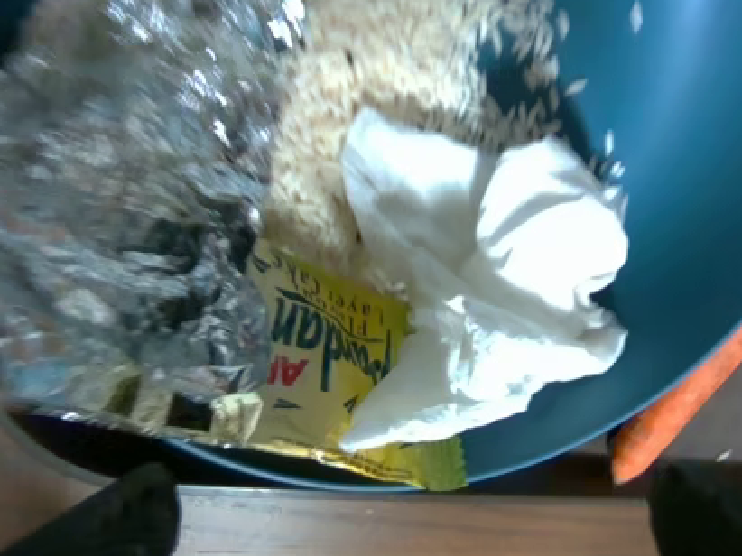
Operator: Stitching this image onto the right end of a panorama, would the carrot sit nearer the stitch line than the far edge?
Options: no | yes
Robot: no
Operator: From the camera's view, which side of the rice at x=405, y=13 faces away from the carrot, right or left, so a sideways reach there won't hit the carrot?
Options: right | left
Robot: left
